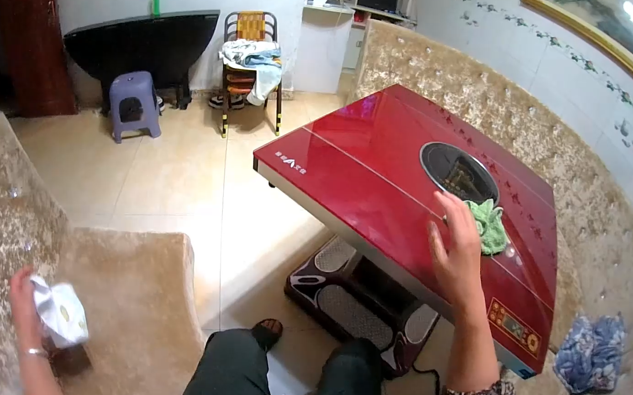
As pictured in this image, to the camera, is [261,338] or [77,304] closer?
[77,304]

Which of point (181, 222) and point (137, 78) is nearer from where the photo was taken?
point (181, 222)

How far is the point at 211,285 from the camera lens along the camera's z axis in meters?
1.041

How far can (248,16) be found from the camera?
59.73 inches

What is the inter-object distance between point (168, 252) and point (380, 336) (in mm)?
792

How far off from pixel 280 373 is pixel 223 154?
4.058 feet

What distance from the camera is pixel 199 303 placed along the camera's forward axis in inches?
38.30

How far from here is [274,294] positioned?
3.529ft

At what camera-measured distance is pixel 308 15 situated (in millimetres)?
1700

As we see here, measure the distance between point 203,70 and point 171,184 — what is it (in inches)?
36.17

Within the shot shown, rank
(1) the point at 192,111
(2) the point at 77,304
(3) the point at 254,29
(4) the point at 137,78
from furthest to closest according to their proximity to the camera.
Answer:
1. (1) the point at 192,111
2. (3) the point at 254,29
3. (4) the point at 137,78
4. (2) the point at 77,304

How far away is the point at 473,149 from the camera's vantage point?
1.933 m

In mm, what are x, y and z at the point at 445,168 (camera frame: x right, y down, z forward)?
(1135, -242, 2264)

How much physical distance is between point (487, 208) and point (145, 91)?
1.832 m

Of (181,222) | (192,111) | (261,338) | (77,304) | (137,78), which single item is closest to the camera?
(77,304)

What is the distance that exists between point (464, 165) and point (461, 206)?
2.136 metres

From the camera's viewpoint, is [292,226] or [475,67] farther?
[475,67]

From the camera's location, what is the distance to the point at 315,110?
221.1 cm

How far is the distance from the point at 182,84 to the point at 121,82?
48.4 cm

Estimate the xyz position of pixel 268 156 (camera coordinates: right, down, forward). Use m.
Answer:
(-0.104, -0.090, 0.609)

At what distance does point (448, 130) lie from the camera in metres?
2.067

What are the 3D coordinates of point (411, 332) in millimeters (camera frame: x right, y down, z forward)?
(386, 522, 969)

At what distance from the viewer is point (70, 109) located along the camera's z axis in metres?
1.629
